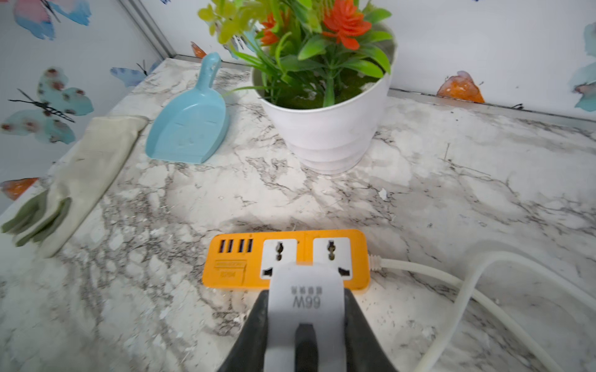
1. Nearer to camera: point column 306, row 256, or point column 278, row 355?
point column 278, row 355
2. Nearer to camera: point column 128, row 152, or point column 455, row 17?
point column 455, row 17
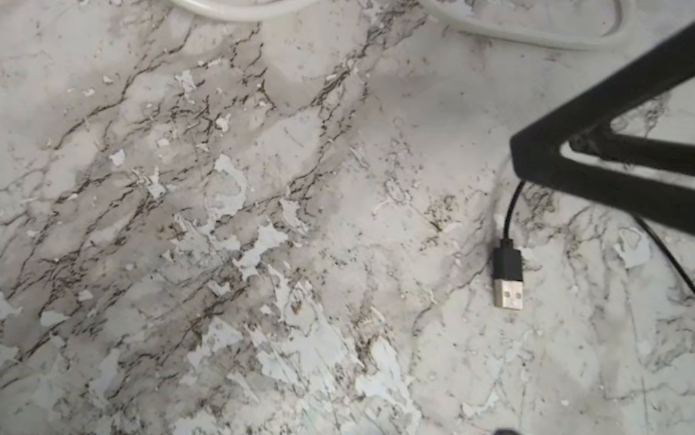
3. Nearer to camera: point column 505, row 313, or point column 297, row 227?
point column 297, row 227
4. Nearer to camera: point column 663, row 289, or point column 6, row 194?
point column 6, row 194
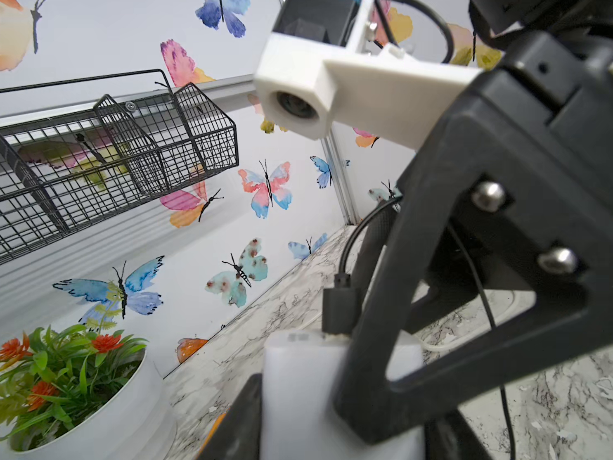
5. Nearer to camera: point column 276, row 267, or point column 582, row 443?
point column 582, row 443
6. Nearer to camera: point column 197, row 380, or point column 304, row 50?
point column 304, row 50
